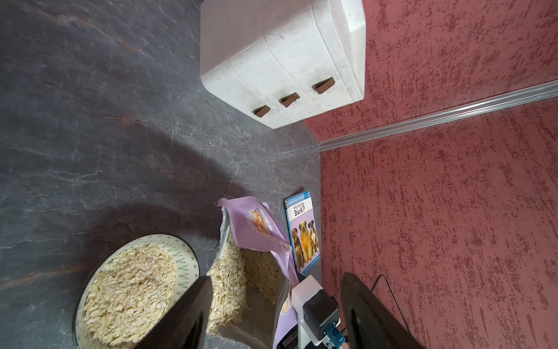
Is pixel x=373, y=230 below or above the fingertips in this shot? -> above
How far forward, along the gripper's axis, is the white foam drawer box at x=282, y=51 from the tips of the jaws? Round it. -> 29 centimeters
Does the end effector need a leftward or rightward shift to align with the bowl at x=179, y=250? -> left
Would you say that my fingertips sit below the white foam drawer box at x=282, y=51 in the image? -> yes
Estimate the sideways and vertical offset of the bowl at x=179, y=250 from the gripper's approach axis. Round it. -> 12 centimeters left; 10 centimeters down
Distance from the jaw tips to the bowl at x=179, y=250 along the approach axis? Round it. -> 12 centimeters
